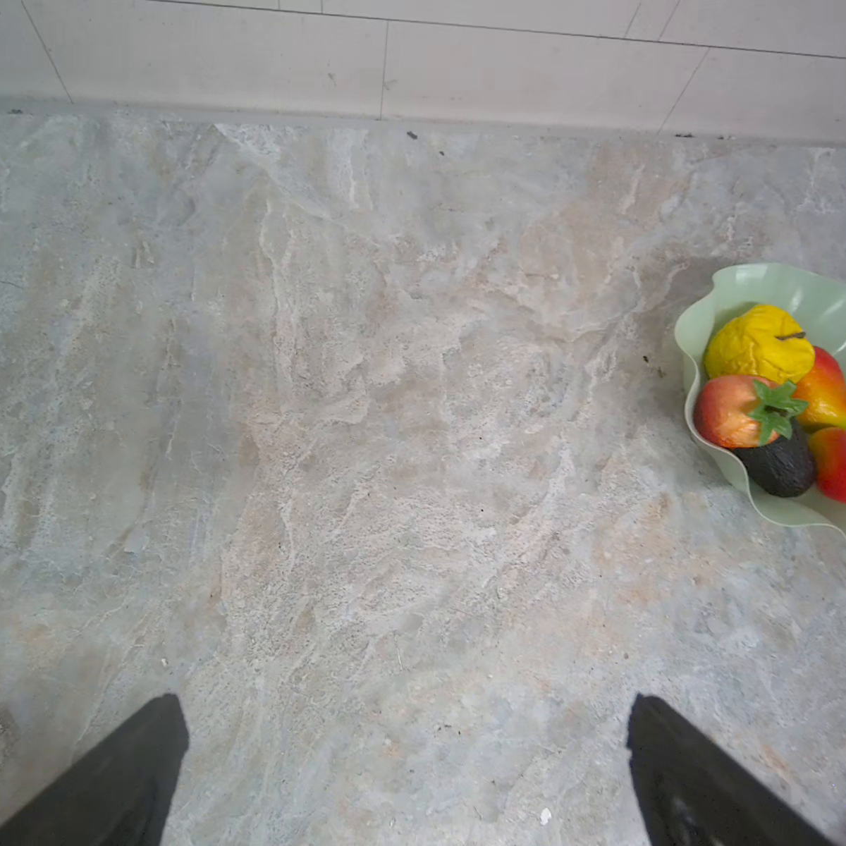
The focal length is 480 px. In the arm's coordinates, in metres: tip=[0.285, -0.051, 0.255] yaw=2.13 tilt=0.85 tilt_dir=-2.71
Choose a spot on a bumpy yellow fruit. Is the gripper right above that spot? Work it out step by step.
Bumpy yellow fruit: pixel (763, 345)
Going straight down, the gripper lands at: (356, 663)
Error right in the image ~ 0.331 m
Error up in the image ~ 0.224 m
Image right, in the arm's axes = (cos(yaw), sin(yaw)) = (cos(2.13), sin(2.13)) = (-0.531, 0.848)
Image up, in the arm's axes = (-sin(yaw), cos(yaw)) = (-0.848, -0.531)
Move = error right * image right + error up * image up = 0.331 * (-0.531, 0.848) + 0.224 * (-0.848, -0.531) = (-0.366, 0.162) m
Goal = tip + move = (0.285, -0.051) + (-0.366, 0.162) = (-0.081, 0.111) m
Distance to move = sqrt((-0.366)**2 + 0.162**2) = 0.400 m
Lined up (within 0.02 m)? 0.400 >= 0.02, so no
